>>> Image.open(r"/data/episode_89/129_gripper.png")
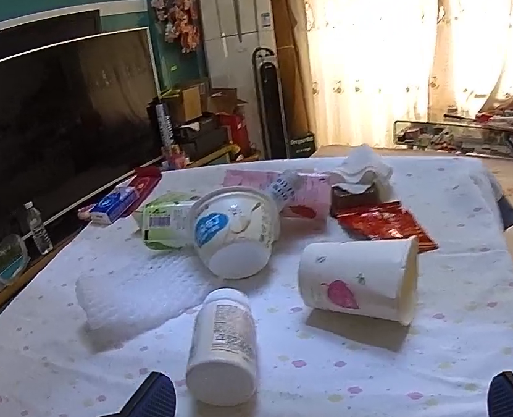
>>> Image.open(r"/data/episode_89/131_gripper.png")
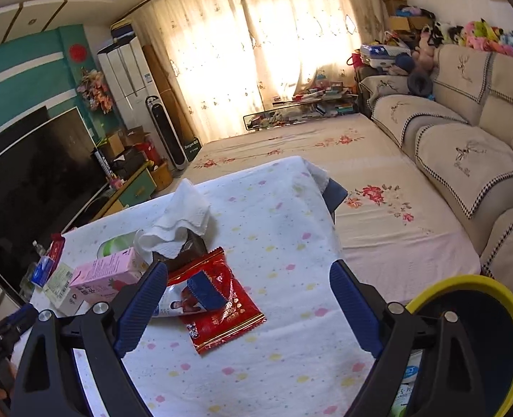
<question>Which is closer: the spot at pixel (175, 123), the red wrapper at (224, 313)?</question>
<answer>The red wrapper at (224, 313) is nearer the lens.</answer>
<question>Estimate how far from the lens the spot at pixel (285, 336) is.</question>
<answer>16.0 cm or so.</answer>
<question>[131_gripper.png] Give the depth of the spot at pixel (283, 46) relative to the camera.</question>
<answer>Its depth is about 200.5 cm.</answer>
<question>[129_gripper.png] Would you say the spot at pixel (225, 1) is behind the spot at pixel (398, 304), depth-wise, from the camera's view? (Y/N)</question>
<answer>Y</answer>
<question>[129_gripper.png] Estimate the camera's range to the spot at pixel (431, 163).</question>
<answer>52.6 cm or so.</answer>
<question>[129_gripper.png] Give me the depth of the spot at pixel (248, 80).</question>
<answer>I'd estimate 269.6 cm.</answer>
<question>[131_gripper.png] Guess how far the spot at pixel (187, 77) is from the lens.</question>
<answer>Its depth is about 230.6 cm.</answer>
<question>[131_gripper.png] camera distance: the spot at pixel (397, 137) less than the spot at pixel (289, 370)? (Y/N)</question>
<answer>N</answer>
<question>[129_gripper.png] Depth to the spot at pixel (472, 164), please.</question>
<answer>Approximately 49.8 cm.</answer>
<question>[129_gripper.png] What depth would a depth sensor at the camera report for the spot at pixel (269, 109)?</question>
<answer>266.8 cm, roughly.</answer>
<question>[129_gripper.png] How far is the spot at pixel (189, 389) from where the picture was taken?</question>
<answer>It's about 23.4 cm away.</answer>
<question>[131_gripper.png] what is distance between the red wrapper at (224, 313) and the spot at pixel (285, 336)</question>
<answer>approx 5.8 cm</answer>
